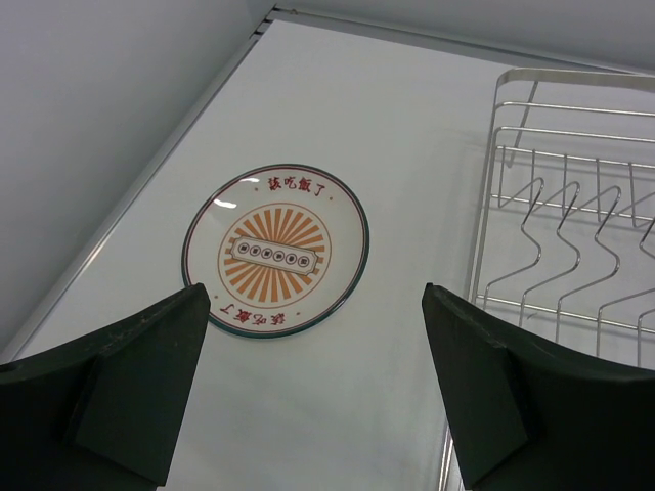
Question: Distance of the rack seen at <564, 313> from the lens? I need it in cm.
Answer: Roughly 36.3 cm

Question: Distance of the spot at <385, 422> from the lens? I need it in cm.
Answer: Roughly 34.3 cm

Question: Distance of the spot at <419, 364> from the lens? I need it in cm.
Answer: Roughly 36.1 cm

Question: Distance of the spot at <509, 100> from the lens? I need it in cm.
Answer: Roughly 48.5 cm

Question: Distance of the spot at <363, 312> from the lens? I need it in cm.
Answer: Roughly 39.0 cm

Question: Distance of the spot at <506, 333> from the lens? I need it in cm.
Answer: Roughly 9.4 cm

